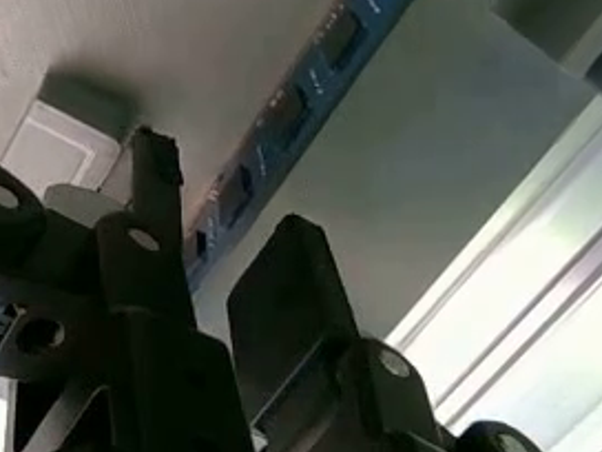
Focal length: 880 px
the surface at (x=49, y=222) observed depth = 11.6 cm
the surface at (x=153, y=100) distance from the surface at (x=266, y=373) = 5.7 cm
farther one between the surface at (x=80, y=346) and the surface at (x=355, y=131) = the surface at (x=355, y=131)
